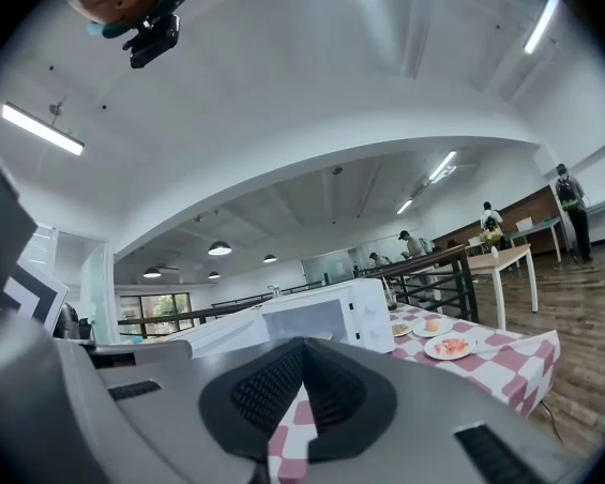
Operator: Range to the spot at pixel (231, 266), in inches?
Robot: 190.6 in.
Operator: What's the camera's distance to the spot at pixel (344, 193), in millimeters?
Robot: 3907 mm.
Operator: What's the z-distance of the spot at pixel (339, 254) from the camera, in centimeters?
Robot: 460.4 cm.
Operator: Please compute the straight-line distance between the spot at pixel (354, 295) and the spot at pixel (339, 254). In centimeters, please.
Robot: 425.0 cm.
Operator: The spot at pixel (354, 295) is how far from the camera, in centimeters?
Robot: 46.2 cm.
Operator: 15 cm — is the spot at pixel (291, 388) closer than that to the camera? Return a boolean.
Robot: True
